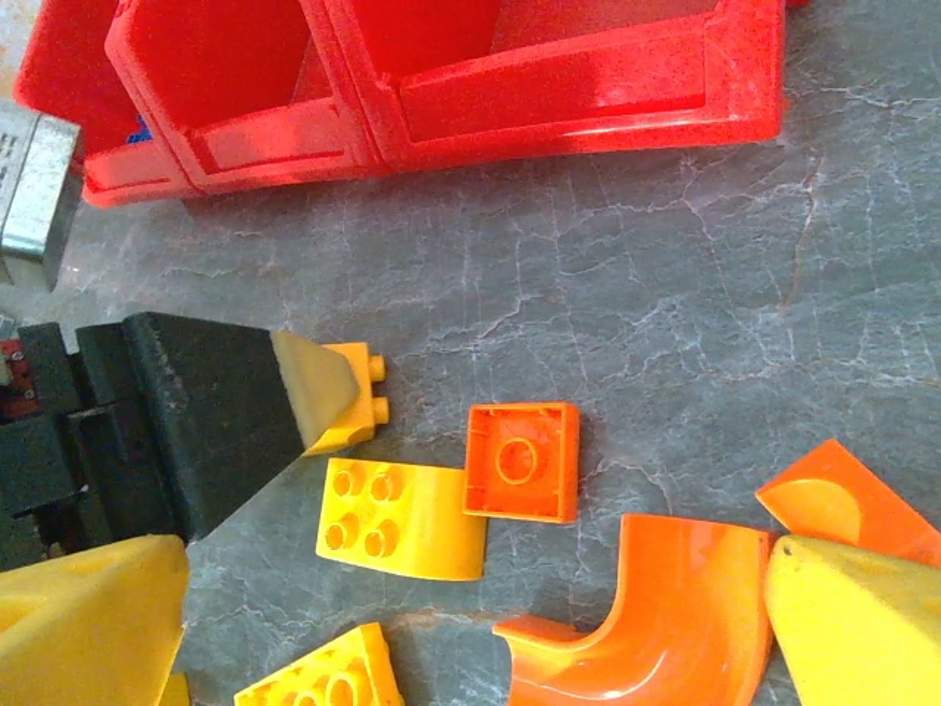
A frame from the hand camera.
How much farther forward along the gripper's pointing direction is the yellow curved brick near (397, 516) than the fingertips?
About 6.3cm
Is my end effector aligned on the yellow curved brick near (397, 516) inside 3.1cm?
Nope
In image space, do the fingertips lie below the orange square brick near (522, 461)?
Yep
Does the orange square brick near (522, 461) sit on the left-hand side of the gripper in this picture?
Nope
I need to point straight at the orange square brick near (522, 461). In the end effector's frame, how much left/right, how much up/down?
Right 1.3cm, down 2.8cm
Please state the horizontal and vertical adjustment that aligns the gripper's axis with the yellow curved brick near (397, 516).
Left 2.4cm, down 4.7cm
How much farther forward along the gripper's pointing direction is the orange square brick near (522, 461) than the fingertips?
About 6.5cm
